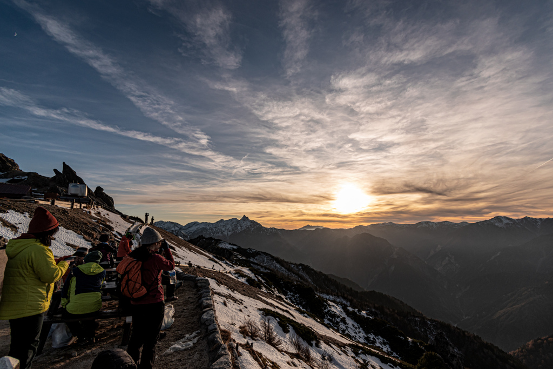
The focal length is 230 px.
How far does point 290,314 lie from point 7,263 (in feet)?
80.0

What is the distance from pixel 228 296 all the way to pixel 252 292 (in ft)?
35.2

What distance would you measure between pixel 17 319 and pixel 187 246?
45809 millimetres

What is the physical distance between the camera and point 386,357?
2567 cm

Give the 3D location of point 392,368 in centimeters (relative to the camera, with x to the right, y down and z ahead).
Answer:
(1180, 1867, 2303)

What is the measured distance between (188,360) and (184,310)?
3568 mm

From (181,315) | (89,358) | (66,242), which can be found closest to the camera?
(89,358)

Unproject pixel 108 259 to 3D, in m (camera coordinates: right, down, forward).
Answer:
(-7.13, 3.17, 9.66)

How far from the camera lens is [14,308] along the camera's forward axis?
4.06m

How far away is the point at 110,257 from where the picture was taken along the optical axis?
9875 mm

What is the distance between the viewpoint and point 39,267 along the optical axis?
4195mm

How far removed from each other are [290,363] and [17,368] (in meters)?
7.47

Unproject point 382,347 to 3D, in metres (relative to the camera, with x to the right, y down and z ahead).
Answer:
(19.08, 29.38, 41.06)

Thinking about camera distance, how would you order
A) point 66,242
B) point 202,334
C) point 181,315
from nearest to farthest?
point 202,334 < point 181,315 < point 66,242

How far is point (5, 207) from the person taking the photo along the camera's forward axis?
18453 mm

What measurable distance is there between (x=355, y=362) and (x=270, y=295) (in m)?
17.2

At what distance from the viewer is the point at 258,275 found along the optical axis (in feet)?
156

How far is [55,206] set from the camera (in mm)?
27125

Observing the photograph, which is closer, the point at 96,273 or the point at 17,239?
the point at 17,239

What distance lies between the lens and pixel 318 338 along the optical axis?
17312 millimetres

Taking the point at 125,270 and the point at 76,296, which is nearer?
the point at 125,270

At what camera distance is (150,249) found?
4.83 meters

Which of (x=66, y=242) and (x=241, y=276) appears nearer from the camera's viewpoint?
(x=66, y=242)
